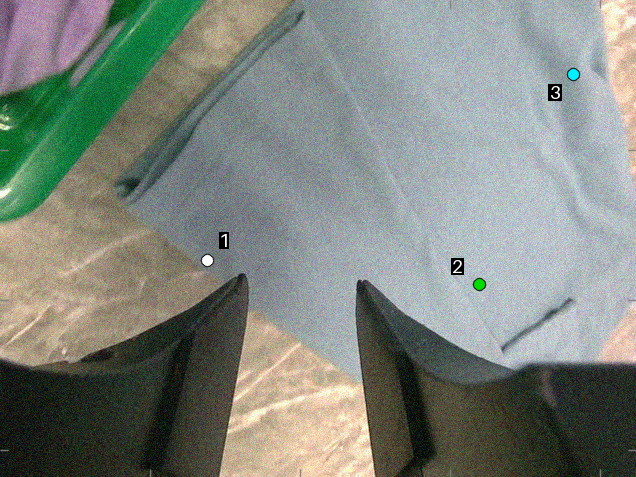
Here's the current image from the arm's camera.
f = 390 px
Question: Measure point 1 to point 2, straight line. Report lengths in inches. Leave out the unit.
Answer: 10.2

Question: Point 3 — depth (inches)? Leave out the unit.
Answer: 11.7

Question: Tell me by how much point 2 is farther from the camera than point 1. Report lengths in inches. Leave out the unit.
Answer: 5.7

